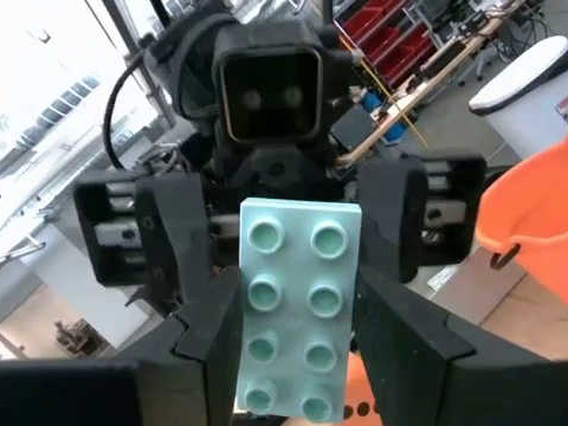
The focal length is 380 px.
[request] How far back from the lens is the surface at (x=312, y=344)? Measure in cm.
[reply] About 10.3 centimeters
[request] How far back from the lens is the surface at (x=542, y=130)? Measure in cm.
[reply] About 181.5 centimeters
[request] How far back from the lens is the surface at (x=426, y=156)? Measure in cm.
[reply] About 17.6 centimeters
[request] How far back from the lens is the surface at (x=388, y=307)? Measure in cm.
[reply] About 7.9 centimeters
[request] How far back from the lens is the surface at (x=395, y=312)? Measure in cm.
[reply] About 7.6 centimeters
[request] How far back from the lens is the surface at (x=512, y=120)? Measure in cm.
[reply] About 183.1 centimeters
